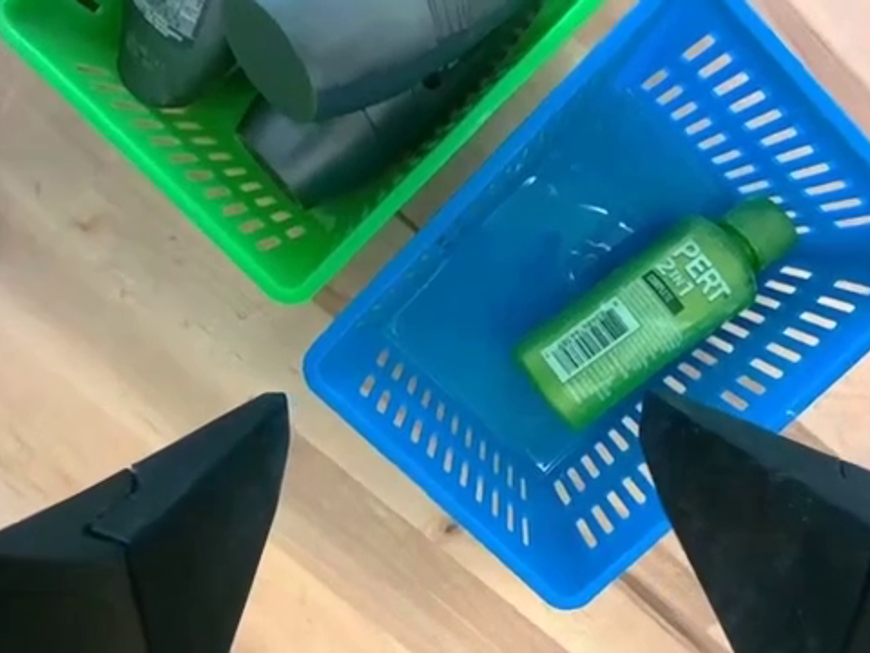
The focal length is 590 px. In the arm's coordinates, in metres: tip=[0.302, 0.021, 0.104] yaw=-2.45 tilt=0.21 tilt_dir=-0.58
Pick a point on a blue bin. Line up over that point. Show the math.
Blue bin: pixel (861, 236)
Going straight down, the gripper lands at: (473, 331)
Offset right in the image ≈ 0.113 m
Offset up in the image ≈ 0.035 m
Image right, in the arm's axes = (cos(yaw), sin(yaw)) = (cos(-2.45), sin(-2.45)) = (-0.770, -0.638)
Image up, in the arm's axes = (-sin(yaw), cos(yaw)) = (0.638, -0.770)
Move = offset right * image right + offset up * image up = 0.113 * (-0.770, -0.638) + 0.035 * (0.638, -0.770) = (-0.065, -0.099) m
Goal = tip + move = (0.302, 0.021) + (-0.065, -0.099) = (0.237, -0.078) m
Length of the move = sqrt((-0.065)^2 + (-0.099)^2) = 0.118 m
Lined up before the move (within 0.02 m)? 0.118 >= 0.02, so no
